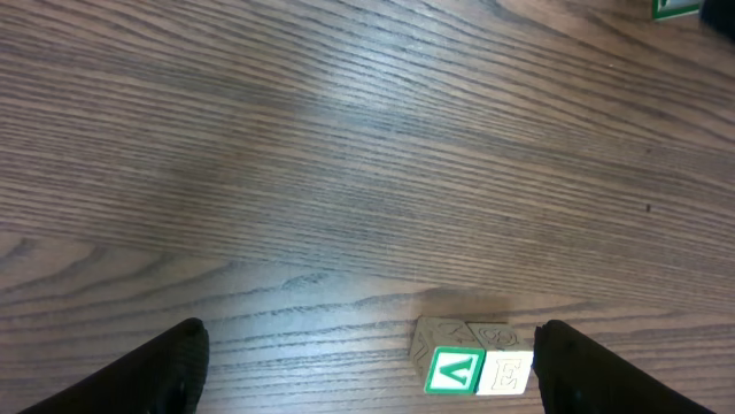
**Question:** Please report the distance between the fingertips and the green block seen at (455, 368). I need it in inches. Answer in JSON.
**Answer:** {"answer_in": 5}

